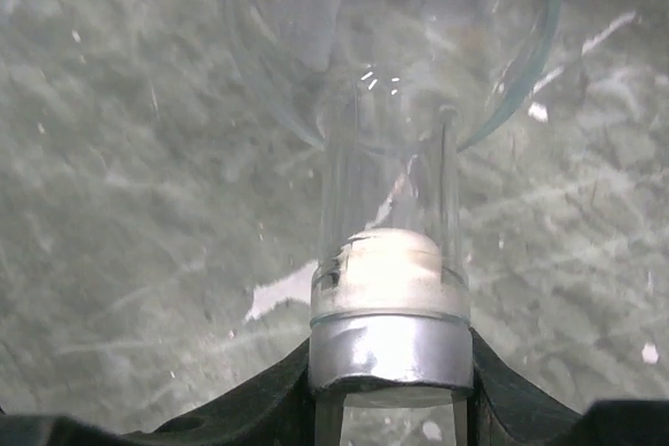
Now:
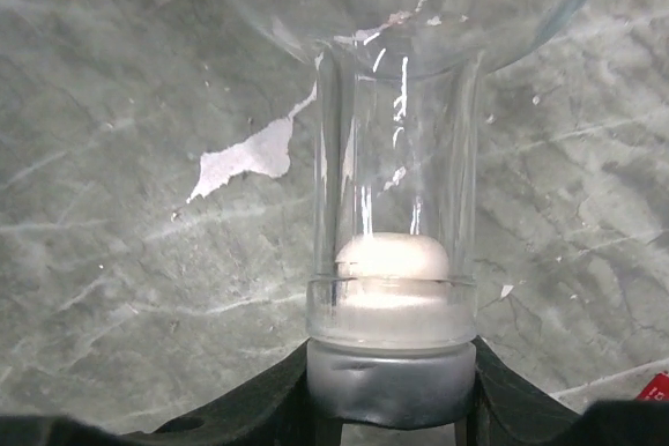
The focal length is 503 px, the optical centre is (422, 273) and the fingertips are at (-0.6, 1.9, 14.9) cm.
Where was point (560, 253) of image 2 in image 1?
[526, 356]
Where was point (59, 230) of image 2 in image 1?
[142, 346]
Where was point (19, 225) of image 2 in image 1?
[110, 344]
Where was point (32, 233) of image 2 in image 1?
[121, 350]
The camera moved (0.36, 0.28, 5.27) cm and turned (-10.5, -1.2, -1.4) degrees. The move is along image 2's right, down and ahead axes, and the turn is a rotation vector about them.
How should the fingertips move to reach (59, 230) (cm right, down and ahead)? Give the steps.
Same point in image 1: (142, 346)
Lens distortion: small
Without the rotation = (142, 346) rotated by (10.5, 1.2, 1.4) degrees = (157, 246)
Disparity in x = 157 - 59 = 98 px
Pixels from centre = 157 - 422 = -265 px
Depth = (focal length × move right - pixels from centre × move ahead) / disparity = (503 × 0.36 - (-265) × 5.27) / 98 = (181.08 - (-1396.55)) / 98 = 1577.63 / 98 = 16.1 cm
Right of the camera ≈ -11.8 cm
Down from the camera ≈ -1.4 cm
From the fingertips = (right, down, depth) - fingertips = (-11.8, -1.4, 16.1) - (-0.6, 1.9, 14.9) = (-11.2, -3.3, 1.2) cm
Between the fingers? no
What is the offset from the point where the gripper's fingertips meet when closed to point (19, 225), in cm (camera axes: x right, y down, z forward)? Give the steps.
Same point in image 1: (110, 344)
Lens distortion: small
Without the rotation = (110, 344) rotated by (10.5, 1.2, 1.4) degrees = (126, 244)
Disparity in x = 126 - 19 = 107 px
Pixels from centre = 126 - 422 = -296 px
Depth = (focal length × move right - pixels from centre × move ahead) / disparity = (503 × 0.36 - (-296) × 5.27) / 107 = (181.08 - (-1559.92)) / 107 = 1741 / 107 = 16.3 cm
Right of the camera ≈ -13.3 cm
Down from the camera ≈ -1.6 cm
From the fingertips = (right, down, depth) - fingertips = (-13.3, -1.6, 16.3) - (-0.6, 1.9, 14.9) = (-12.7, -3.5, 1.4) cm
Between the fingers? no
